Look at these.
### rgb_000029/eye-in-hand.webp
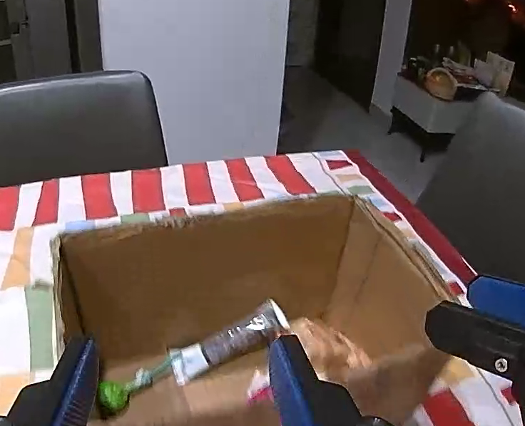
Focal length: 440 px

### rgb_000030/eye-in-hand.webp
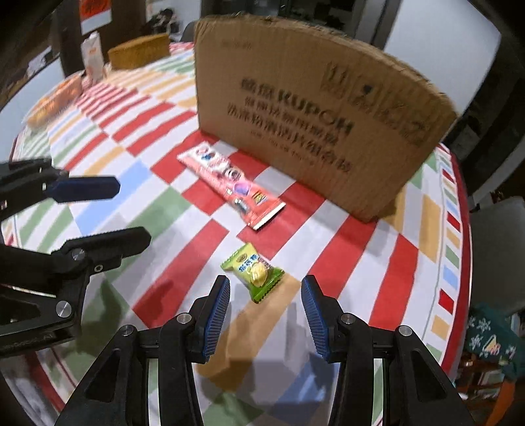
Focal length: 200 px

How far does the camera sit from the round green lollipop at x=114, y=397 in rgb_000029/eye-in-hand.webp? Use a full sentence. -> The z-distance from the camera to the round green lollipop at x=114, y=397 in rgb_000029/eye-in-hand.webp is 30.6 centimeters.
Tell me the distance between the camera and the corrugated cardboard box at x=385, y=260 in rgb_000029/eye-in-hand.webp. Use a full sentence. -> Measured from the camera, the corrugated cardboard box at x=385, y=260 in rgb_000029/eye-in-hand.webp is 32.6 centimeters away.
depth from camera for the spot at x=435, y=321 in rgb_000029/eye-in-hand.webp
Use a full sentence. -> From where the picture was taken, the spot at x=435, y=321 in rgb_000029/eye-in-hand.webp is about 15.2 centimeters away.
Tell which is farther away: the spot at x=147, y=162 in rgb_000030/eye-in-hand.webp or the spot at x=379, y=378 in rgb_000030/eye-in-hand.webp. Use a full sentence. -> Comparing the spot at x=379, y=378 in rgb_000030/eye-in-hand.webp and the spot at x=147, y=162 in rgb_000030/eye-in-hand.webp, the more distant object is the spot at x=147, y=162 in rgb_000030/eye-in-hand.webp.
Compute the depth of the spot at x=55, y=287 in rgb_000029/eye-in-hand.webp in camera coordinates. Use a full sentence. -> The camera sees the spot at x=55, y=287 in rgb_000029/eye-in-hand.webp at a depth of 22.8 centimeters.
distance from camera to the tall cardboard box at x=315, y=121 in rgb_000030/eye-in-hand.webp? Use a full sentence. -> The tall cardboard box at x=315, y=121 in rgb_000030/eye-in-hand.webp has a depth from the camera of 14.3 centimeters.
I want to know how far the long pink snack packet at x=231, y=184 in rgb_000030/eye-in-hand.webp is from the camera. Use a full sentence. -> The long pink snack packet at x=231, y=184 in rgb_000030/eye-in-hand.webp has a depth from the camera of 19.1 centimeters.
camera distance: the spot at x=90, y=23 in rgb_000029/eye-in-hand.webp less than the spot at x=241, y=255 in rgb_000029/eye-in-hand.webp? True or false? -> false
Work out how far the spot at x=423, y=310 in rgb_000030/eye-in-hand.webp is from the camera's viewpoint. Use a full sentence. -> The photo places the spot at x=423, y=310 in rgb_000030/eye-in-hand.webp at a depth of 16.0 centimeters.
